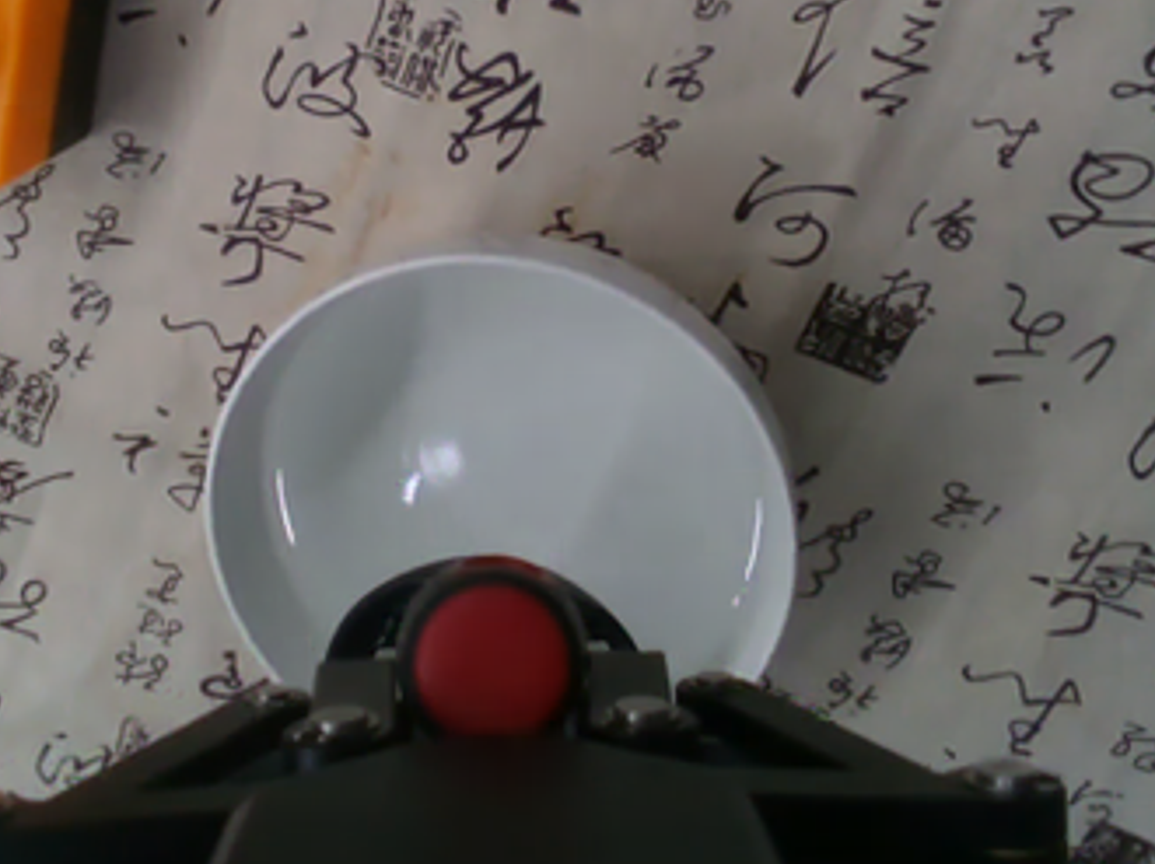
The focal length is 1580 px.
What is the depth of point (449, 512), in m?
0.542
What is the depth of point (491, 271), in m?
0.505
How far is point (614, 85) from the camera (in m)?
0.508
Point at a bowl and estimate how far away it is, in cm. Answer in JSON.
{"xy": [509, 452], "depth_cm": 53.5}
